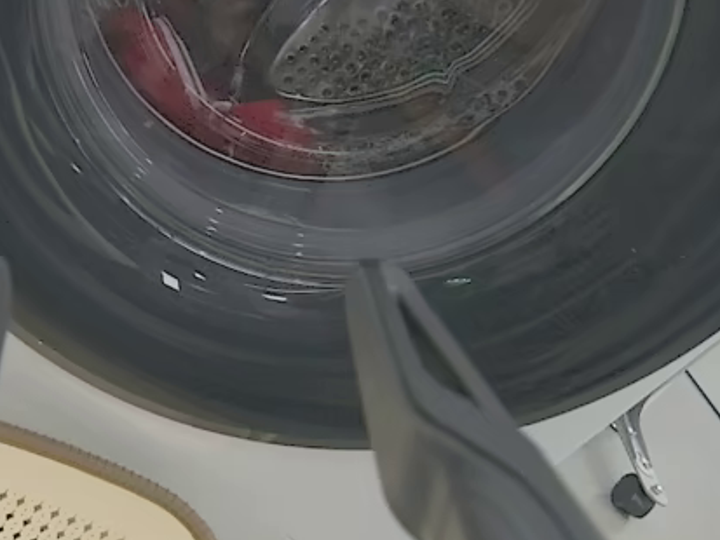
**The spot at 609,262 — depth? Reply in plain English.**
The spot at 609,262 has a depth from the camera of 0.421 m.

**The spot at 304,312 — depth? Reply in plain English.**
The spot at 304,312 has a depth from the camera of 0.433 m.

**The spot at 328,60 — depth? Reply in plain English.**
The spot at 328,60 has a depth from the camera of 0.442 m.

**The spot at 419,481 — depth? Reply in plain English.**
The spot at 419,481 has a depth from the camera of 0.083 m.

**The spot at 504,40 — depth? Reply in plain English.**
The spot at 504,40 has a depth from the camera of 0.425 m.

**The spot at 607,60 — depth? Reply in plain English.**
The spot at 607,60 has a depth from the camera of 0.410 m.

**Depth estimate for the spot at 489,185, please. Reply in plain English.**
Relative to the camera, the spot at 489,185 sits at a depth of 0.450 m.

